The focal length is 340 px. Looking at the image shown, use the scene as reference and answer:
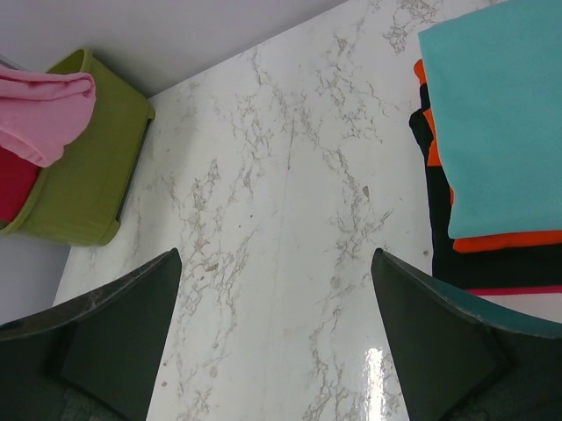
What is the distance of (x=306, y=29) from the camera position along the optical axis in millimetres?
544

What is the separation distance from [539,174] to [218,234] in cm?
38.5

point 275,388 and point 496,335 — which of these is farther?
point 275,388

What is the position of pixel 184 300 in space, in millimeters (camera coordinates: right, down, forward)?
(-136, 128, 494)

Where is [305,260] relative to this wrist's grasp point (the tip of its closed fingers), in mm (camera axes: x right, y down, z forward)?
(32, 37, 249)

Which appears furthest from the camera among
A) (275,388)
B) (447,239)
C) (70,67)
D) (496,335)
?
(70,67)

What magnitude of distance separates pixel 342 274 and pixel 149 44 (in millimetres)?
573

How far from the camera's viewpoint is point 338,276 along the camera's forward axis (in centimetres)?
36.8

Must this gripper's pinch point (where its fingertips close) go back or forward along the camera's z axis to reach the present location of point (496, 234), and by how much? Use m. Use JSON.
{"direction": "forward", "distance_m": 0.078}

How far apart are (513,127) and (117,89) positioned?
669 mm

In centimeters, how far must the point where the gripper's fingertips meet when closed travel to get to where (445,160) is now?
17.3

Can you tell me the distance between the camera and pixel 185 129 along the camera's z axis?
2.140ft

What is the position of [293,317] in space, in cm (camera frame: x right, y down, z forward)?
(1.6, 11.9, 38.1)

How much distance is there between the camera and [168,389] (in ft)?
1.490

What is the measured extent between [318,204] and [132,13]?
48.2 cm

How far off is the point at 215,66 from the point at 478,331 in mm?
691

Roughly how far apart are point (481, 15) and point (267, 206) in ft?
0.986

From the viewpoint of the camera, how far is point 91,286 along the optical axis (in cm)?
65.8

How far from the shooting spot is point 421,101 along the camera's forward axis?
38.1 centimetres

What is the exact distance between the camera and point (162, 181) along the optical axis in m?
0.637

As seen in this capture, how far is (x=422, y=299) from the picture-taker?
0.099 metres

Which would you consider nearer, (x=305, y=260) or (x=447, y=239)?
(x=447, y=239)

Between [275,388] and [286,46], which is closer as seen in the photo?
[275,388]

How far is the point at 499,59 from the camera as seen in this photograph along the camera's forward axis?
0.842 ft

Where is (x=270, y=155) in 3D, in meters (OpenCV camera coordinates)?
(-0.012, -0.080, 0.491)

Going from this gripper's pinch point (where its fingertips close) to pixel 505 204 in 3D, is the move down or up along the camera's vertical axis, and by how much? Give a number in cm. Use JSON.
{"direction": "up", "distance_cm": 2.5}

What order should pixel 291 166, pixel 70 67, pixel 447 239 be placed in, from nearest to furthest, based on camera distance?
pixel 447 239 < pixel 291 166 < pixel 70 67
